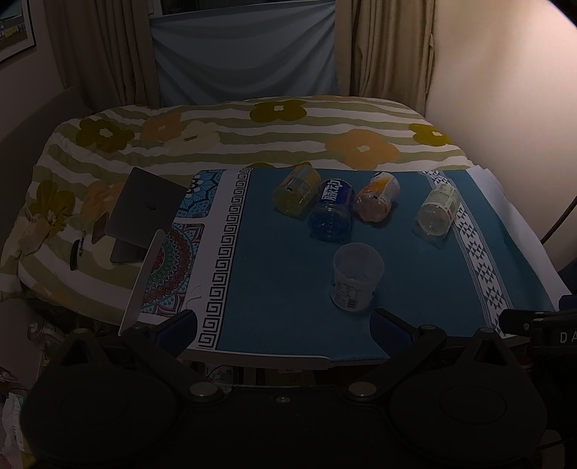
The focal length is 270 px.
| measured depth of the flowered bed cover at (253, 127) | 1.073 m |
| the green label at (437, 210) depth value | 0.390 m |
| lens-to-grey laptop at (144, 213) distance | 0.694 m |
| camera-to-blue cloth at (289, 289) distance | 0.381 m |
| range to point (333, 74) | 1.436 m |
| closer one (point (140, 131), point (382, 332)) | point (382, 332) |
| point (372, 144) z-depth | 0.959 m |
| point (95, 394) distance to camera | 0.048 m |
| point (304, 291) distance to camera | 0.378 m |
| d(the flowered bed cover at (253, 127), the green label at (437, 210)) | 0.915 m |
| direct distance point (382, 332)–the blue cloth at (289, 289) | 0.261 m |
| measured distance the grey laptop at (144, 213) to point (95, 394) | 0.750 m |
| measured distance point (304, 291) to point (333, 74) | 1.615 m |
